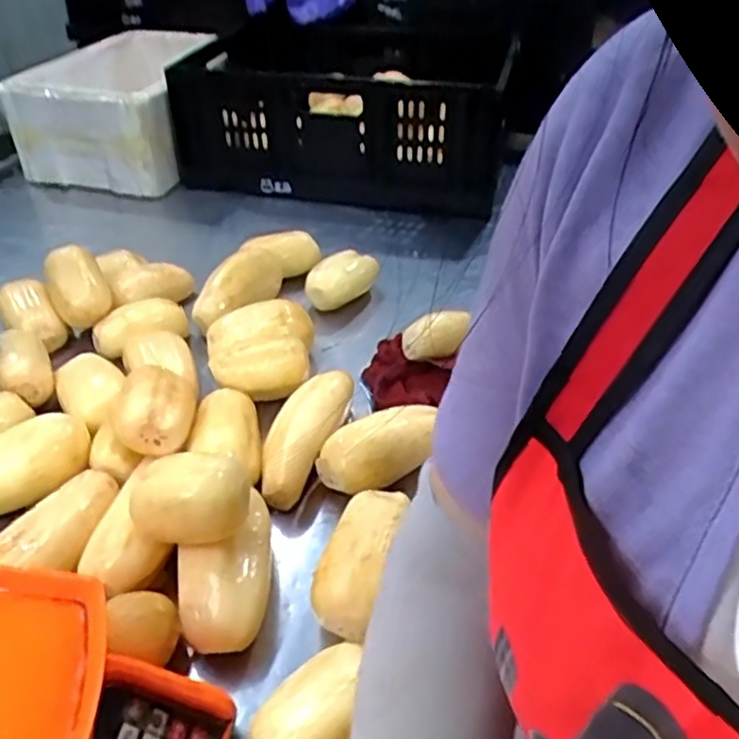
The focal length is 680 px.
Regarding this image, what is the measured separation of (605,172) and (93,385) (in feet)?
2.158

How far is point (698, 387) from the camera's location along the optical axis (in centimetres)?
21.6

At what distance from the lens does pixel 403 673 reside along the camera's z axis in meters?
0.358

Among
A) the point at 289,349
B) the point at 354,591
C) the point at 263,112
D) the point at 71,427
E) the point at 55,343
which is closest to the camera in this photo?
the point at 354,591

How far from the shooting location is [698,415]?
0.216m

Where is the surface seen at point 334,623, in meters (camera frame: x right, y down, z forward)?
(-0.029, 0.209, 0.557)

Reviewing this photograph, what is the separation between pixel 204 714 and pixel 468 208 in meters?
0.967

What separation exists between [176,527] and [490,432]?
32.6 centimetres

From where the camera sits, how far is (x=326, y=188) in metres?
1.313

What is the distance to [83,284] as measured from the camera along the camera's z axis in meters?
0.928

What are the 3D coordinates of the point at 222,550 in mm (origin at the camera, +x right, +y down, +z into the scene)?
(-122, 152, 566)

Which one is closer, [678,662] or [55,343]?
[678,662]

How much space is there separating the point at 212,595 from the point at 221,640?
3.6 cm

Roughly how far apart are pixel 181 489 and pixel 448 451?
28.6 cm

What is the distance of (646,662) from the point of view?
0.673 feet

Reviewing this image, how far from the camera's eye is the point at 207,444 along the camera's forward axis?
66.7 centimetres

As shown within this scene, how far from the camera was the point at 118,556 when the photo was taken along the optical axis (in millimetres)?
573

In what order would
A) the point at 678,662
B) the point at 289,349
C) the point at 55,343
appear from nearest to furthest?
1. the point at 678,662
2. the point at 289,349
3. the point at 55,343

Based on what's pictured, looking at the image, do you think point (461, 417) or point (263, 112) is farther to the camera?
point (263, 112)

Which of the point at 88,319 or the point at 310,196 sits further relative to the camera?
the point at 310,196

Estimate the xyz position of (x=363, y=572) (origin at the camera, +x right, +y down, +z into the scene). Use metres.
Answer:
(-0.005, 0.164, 0.548)

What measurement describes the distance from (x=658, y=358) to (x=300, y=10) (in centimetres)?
149.5

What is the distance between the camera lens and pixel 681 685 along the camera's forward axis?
19.7 cm
